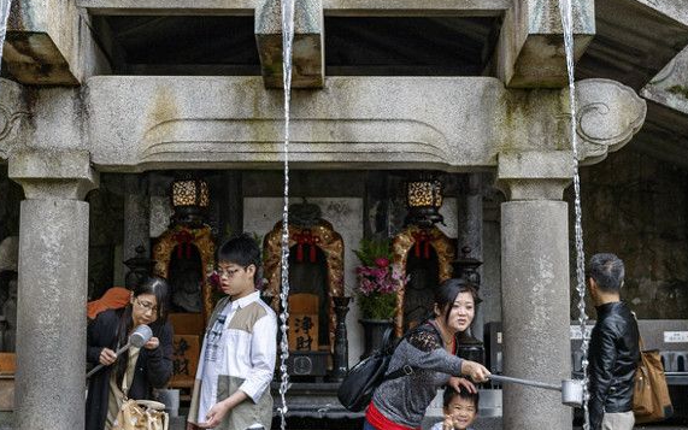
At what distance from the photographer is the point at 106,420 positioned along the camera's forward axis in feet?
21.5

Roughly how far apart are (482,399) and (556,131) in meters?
3.07

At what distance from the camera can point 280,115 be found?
6.50 meters

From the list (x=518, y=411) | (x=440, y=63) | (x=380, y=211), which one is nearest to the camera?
(x=518, y=411)

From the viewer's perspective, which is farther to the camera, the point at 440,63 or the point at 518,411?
the point at 440,63

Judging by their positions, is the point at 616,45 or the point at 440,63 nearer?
the point at 616,45

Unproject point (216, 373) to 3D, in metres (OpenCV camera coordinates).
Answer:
(-0.78, 0.97, 6.21)

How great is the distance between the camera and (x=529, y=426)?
629cm

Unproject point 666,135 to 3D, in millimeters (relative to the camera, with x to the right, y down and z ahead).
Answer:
(2899, -715, 9308)

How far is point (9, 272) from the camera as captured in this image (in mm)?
9978

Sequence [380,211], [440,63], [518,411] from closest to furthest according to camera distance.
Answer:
1. [518,411]
2. [440,63]
3. [380,211]

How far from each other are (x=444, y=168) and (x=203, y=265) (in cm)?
400

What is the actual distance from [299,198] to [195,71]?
197cm

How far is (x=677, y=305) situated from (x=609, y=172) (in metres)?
1.48

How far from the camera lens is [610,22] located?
682 centimetres

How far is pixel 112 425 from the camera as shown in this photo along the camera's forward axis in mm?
6513

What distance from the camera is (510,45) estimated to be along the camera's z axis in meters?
6.40

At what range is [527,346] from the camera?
20.8 ft

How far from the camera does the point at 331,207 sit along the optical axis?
10.3 meters

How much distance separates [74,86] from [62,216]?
2.74ft

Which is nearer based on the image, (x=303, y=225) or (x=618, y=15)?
(x=618, y=15)

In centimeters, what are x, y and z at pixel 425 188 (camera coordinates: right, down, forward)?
(77, -25, 969)

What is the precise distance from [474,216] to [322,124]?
403 cm
